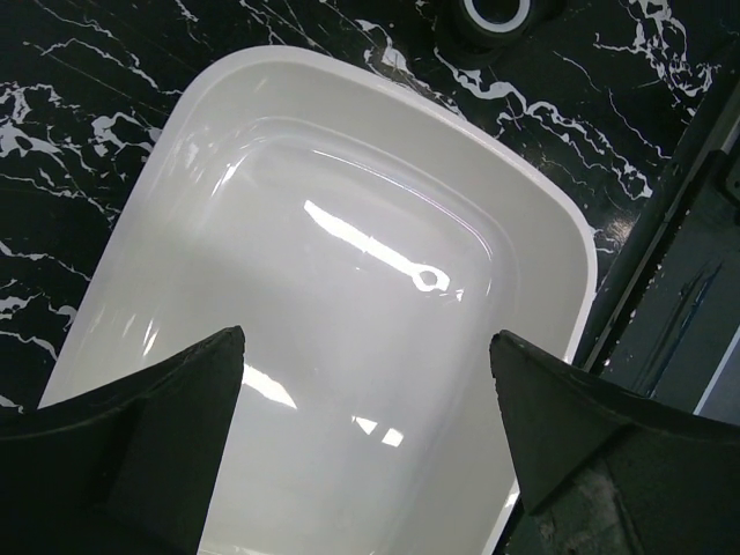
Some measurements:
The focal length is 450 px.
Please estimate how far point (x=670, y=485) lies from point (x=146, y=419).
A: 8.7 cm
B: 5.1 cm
A
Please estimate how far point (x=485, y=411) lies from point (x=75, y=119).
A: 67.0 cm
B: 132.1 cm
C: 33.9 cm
C
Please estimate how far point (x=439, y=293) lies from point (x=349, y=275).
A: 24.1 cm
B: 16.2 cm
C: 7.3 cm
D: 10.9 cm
C
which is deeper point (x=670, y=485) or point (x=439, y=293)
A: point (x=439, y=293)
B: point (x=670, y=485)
A
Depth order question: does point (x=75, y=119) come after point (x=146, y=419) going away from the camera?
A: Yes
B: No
A
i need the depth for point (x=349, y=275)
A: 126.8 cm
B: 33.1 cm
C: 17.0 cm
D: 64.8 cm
B
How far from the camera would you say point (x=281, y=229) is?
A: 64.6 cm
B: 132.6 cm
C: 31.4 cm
C
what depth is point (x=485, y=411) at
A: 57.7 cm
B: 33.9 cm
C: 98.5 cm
B
